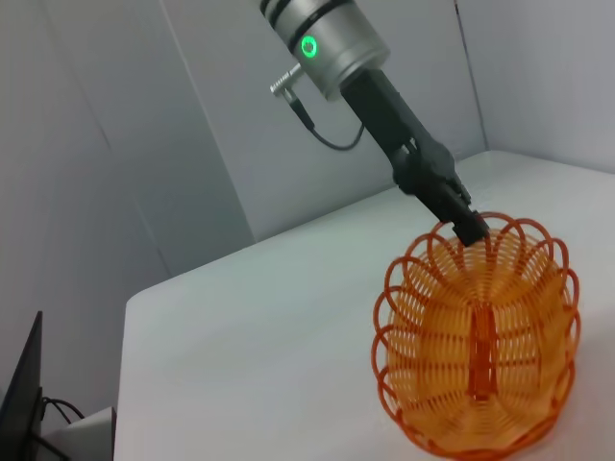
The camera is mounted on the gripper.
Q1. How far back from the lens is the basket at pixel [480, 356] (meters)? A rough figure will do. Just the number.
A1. 0.40

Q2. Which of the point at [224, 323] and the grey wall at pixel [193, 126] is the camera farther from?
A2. grey wall at pixel [193, 126]

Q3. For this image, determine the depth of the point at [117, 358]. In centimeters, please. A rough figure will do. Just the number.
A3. 127

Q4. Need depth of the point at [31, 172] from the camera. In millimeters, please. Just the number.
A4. 1110

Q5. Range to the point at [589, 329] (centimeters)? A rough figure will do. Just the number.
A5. 44

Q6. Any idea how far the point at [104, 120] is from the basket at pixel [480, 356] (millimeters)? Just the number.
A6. 927

